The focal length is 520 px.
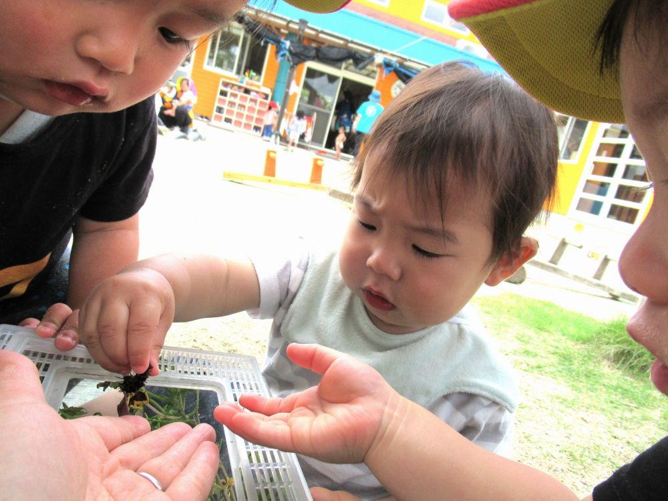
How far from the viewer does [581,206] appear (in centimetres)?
955

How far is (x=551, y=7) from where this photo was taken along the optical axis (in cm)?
73

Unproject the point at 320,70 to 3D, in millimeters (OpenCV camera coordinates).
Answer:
(-312, -4309, 12336)

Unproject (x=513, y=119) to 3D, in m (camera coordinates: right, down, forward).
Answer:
(0.37, -0.27, 1.06)

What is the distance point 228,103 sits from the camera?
1176cm

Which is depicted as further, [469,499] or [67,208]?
[67,208]

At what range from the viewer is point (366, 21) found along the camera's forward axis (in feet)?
33.5

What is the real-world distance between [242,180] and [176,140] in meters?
2.45

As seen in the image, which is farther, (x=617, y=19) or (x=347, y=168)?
(x=347, y=168)

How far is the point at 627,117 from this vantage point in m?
0.63

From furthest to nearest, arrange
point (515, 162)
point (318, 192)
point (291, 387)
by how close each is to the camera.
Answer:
point (318, 192) > point (291, 387) > point (515, 162)

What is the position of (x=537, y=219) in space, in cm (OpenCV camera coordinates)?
(47, -7, 119)

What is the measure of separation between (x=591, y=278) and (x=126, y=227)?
16.7 feet

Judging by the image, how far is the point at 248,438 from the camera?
0.74 metres

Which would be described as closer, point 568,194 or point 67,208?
point 67,208

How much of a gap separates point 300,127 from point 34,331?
11.0 metres

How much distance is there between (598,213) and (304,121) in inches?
252

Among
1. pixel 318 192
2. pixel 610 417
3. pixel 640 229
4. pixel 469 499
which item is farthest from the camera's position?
pixel 318 192

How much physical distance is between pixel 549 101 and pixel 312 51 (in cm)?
951

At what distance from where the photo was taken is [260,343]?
2.01 m

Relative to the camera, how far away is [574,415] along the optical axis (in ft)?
7.09

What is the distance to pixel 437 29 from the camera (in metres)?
12.5

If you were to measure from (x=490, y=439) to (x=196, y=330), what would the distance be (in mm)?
1161
